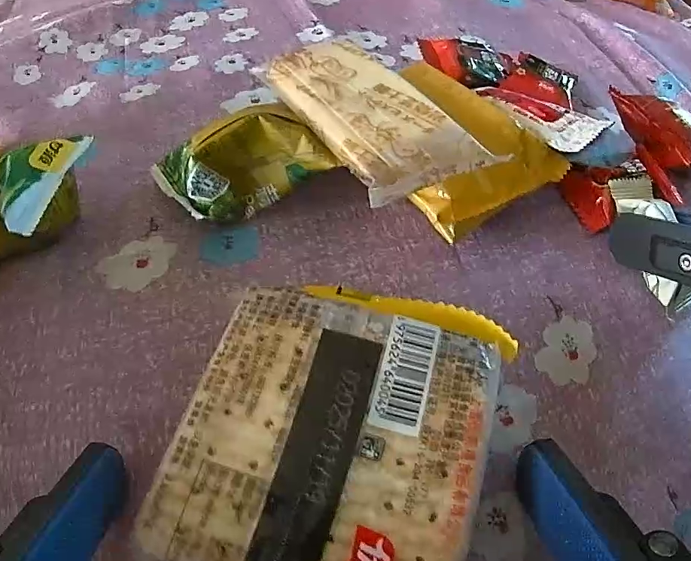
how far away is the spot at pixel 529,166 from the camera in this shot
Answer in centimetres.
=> 14.7 cm.
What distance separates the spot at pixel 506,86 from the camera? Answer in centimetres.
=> 20.0 cm.
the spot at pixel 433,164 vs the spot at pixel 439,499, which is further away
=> The spot at pixel 433,164.
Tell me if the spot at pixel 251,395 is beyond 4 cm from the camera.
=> Yes.
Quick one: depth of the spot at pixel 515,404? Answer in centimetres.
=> 11.8 cm.
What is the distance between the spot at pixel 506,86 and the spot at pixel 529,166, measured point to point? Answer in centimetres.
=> 7.6 cm.
